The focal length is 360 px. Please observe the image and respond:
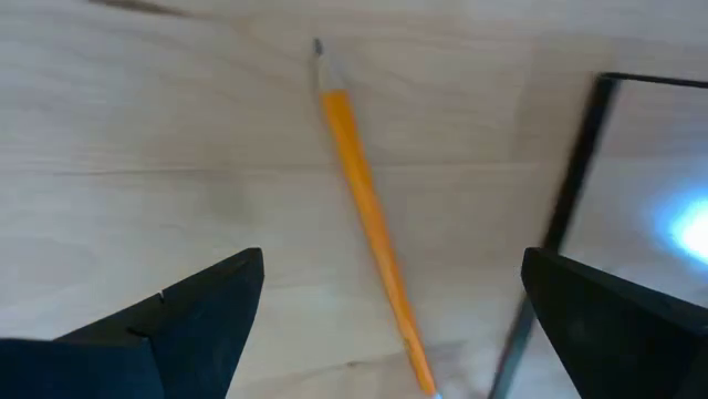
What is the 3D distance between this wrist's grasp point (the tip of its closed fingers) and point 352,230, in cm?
3.1

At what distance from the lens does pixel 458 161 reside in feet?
0.46

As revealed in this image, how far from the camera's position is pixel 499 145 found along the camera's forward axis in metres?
0.14

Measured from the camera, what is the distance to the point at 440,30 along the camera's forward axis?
4.51 inches

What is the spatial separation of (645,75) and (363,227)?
0.14 meters

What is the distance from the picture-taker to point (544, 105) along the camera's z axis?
140 millimetres

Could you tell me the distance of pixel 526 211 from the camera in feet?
0.53

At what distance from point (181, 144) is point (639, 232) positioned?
228 millimetres

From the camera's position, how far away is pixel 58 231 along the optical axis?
0.344 ft

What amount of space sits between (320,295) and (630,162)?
0.515 ft

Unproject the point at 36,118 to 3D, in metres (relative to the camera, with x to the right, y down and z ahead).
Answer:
(-0.083, -0.022, 0.092)

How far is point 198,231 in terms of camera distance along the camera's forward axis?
0.12 m

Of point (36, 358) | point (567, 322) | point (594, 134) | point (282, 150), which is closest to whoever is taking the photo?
point (36, 358)

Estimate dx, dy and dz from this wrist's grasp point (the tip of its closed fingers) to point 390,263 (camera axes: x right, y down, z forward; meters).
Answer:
(0.004, 0.005, 0.037)

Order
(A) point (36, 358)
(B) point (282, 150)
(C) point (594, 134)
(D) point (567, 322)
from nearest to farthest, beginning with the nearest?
(A) point (36, 358), (D) point (567, 322), (B) point (282, 150), (C) point (594, 134)

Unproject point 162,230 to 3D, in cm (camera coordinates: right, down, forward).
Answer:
(-6.3, 0.8, 11.4)

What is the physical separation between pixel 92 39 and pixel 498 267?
0.17 metres

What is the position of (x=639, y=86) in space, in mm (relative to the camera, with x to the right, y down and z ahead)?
(120, -49, 150)

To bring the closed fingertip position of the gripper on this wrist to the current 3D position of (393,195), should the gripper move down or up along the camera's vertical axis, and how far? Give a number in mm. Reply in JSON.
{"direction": "up", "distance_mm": 22}

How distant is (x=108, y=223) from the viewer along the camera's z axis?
4.27 inches

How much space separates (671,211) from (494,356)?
12.7 cm

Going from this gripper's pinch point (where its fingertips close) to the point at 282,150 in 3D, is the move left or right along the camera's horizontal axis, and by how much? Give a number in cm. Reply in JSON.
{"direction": "left", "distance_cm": 3.4}

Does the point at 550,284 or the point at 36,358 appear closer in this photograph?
the point at 36,358

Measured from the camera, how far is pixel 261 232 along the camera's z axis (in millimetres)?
126

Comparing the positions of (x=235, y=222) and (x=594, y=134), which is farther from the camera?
(x=594, y=134)

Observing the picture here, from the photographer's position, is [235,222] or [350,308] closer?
[235,222]

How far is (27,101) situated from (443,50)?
0.12 metres
